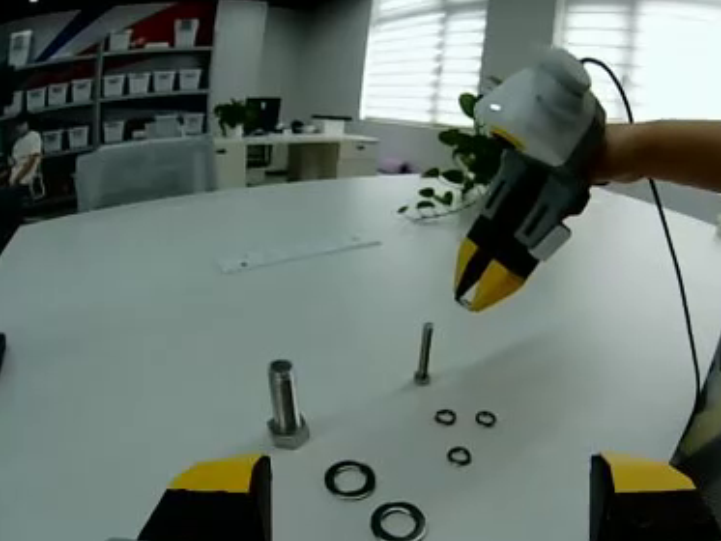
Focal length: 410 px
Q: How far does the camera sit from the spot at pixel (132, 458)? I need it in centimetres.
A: 25.2 centimetres
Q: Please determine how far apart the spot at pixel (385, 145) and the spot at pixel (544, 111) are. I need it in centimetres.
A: 395.6 centimetres
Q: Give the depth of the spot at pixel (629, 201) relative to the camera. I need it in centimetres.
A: 157.2 centimetres
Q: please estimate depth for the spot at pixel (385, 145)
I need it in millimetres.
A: 4007 millimetres
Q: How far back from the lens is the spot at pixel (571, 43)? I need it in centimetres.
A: 220.2 centimetres
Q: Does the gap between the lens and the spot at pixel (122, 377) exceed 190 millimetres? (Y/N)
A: Y
